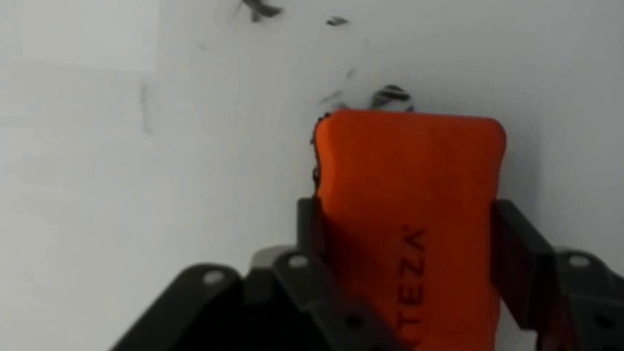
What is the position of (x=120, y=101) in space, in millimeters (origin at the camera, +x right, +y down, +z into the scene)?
(-57, -22, 163)

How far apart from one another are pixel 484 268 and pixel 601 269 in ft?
0.126

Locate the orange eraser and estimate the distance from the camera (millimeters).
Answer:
(410, 156), 158 millimeters

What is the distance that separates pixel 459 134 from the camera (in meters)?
0.160

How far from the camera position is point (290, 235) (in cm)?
17.8

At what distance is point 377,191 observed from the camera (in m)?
0.157

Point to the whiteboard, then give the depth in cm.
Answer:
(7, 200), 15.8 cm

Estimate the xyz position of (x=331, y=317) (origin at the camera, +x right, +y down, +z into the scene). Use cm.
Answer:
(0.3, 2.5, 9.8)

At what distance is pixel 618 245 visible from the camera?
0.655 ft

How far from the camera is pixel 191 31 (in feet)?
0.546

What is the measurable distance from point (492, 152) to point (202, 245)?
9.2 centimetres

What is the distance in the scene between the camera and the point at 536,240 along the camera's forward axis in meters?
0.138

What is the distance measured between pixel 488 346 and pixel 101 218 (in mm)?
120

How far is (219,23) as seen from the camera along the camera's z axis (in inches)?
6.62

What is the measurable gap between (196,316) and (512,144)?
13.1cm

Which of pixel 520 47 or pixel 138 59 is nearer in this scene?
pixel 138 59

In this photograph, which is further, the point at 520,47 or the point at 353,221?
the point at 520,47

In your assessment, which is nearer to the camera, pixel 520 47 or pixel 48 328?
pixel 48 328

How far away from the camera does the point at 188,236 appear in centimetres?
17.1
